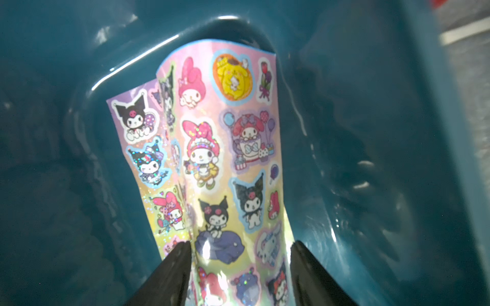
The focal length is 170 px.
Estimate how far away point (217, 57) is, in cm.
7.6
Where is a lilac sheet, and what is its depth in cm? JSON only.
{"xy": [135, 137], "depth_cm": 10.9}
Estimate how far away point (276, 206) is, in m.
0.098
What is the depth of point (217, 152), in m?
0.079
